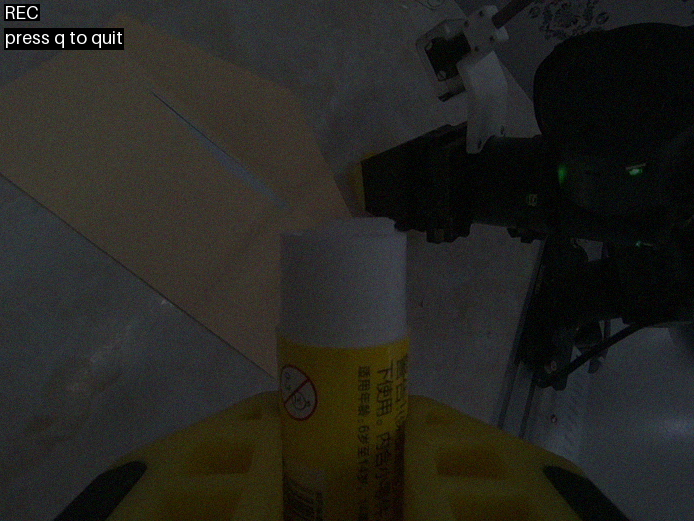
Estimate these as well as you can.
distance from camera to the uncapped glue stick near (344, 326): 7.0 centimeters
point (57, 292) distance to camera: 21.7 centimeters
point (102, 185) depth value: 24.2 centimeters
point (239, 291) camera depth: 27.2 centimeters
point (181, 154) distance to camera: 27.4 centimeters
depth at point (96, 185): 24.0 centimeters
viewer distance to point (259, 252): 28.7 centimeters
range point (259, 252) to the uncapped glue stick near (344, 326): 22.4 centimeters
